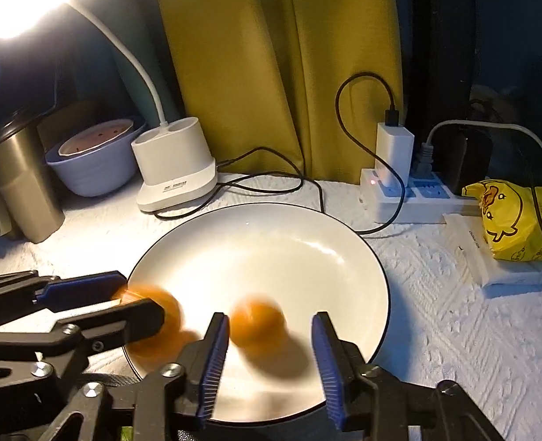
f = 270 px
Can you tell how far pixel (337,87) is from the camera in cm? -> 25.1
Between pixel (189,327) and pixel (72,112), what's the distance in cm? -> 42.5
Which one is more distant from the lens: pixel (72,112) or pixel (114,327)? -> pixel (72,112)
Where along the depth axis is pixel (192,248), counting from the camera in cm? -> 21.7
Pixel (355,103) closer than pixel (189,327)? Reply YES or NO. -> NO
From the camera, how far is pixel (338,213) in cm? -> 27.1
how far is pixel (114,327) from pixel (338,213) in real life
(Unit: cm) -> 22.9
